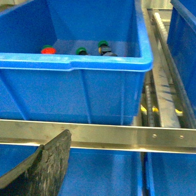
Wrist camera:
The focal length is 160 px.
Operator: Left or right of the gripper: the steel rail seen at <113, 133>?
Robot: Left
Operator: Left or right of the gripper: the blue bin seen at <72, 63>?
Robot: Left
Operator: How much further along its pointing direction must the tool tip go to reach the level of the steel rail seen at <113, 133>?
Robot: About 0.150 meters
